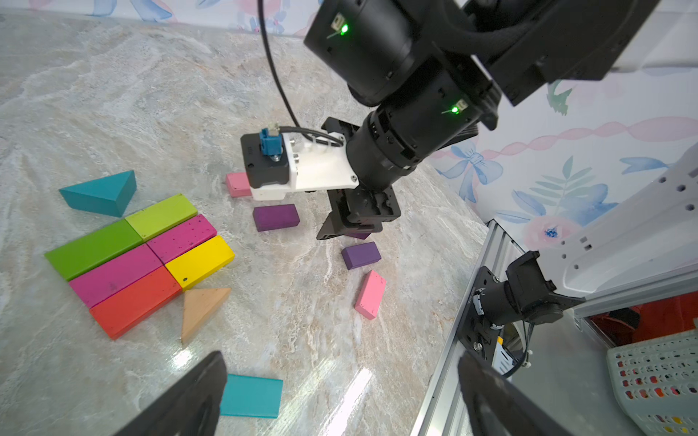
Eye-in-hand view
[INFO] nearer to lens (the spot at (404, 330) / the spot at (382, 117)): spot at (382, 117)
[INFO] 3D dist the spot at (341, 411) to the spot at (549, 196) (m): 0.637
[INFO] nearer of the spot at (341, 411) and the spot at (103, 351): spot at (103, 351)
